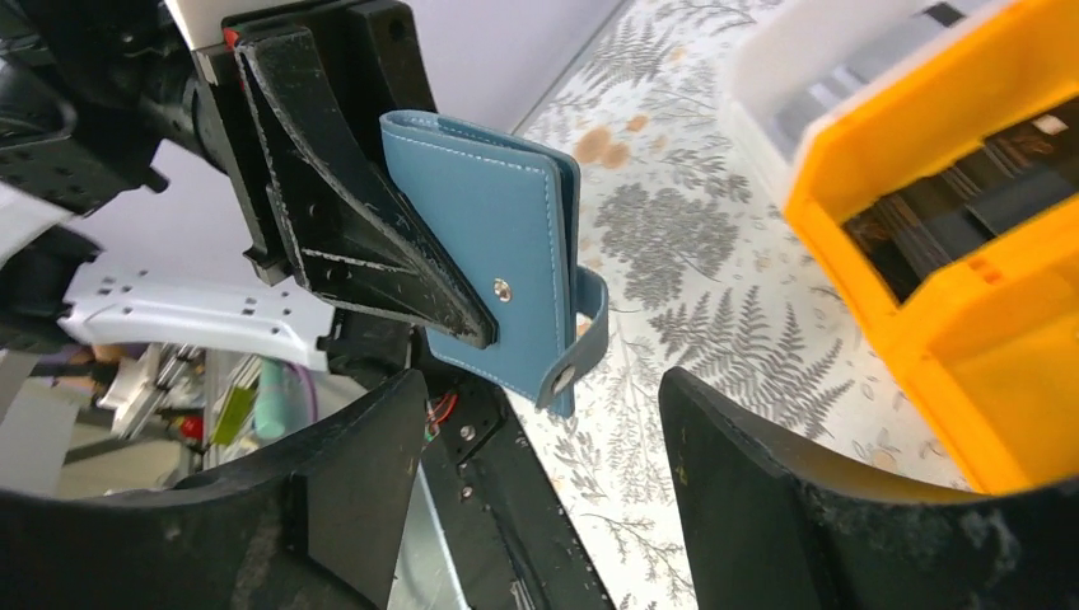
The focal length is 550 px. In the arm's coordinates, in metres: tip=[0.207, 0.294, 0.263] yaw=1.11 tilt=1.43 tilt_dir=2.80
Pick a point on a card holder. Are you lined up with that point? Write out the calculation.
Card holder: at (489, 184)
Spot straight below the gripper: (823, 507)
Gap right in the image ≈ -0.004 m
Gap up in the image ≈ 0.057 m
Image right, in the arm's axes = (cos(yaw), sin(yaw)) = (cos(1.11), sin(1.11)) = (0.445, 0.896)
Image up, in the arm's axes = (-sin(yaw), cos(yaw)) = (-0.896, 0.445)
Move = gap right × image right + gap up × image up = -0.004 × (0.445, 0.896) + 0.057 × (-0.896, 0.445) = (-0.053, 0.022) m
New position = tip + move = (0.207, 0.294) + (-0.053, 0.022) = (0.154, 0.316) m
Length of the move = √((-0.053)² + 0.022²) = 0.057 m
Lined up (within 0.02 m)? 0.057 ≥ 0.02, so no
